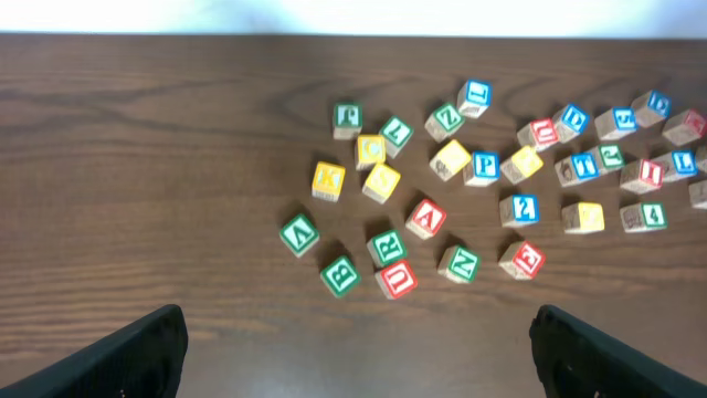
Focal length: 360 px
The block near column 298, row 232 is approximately 1.2 inches in width.
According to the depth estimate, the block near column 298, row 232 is 14.2 inches from the camera.
